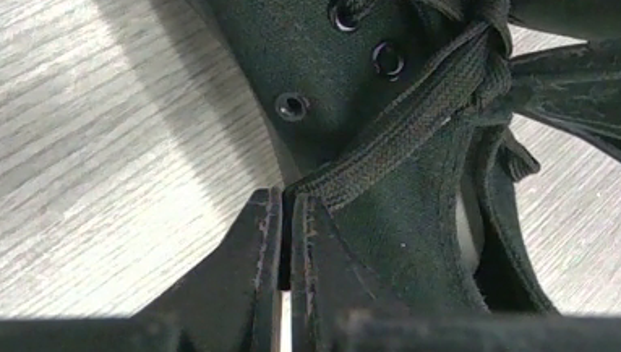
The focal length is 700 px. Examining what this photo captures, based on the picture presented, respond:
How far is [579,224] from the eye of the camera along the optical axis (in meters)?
0.337

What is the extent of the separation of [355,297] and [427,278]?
10.2 centimetres

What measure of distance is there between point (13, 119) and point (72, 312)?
0.054 m

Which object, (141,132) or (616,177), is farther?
(616,177)

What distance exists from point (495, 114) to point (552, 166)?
15.2 cm

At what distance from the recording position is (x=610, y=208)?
0.351 meters

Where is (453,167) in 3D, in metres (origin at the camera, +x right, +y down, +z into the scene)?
(0.035, -0.002, 0.172)

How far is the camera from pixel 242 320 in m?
0.082

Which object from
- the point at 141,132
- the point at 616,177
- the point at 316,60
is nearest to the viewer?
the point at 316,60

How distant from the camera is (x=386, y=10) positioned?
0.155 m

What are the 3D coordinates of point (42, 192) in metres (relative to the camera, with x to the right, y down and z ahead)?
(-0.065, 0.004, 0.170)

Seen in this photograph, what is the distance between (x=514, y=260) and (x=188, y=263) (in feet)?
0.295

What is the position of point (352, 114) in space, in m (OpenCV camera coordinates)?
(0.010, -0.014, 0.162)

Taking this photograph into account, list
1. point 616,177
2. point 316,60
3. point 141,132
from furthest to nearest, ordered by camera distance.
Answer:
point 616,177, point 141,132, point 316,60

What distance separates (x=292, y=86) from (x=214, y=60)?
0.041 m

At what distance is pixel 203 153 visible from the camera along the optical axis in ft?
0.641

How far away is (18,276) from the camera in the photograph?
0.172m

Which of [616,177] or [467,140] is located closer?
[467,140]

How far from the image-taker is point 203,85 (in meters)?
0.189

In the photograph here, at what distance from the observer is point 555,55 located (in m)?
0.168

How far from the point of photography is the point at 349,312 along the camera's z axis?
85mm

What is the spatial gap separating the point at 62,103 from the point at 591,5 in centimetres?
13.9

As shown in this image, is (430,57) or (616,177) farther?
(616,177)
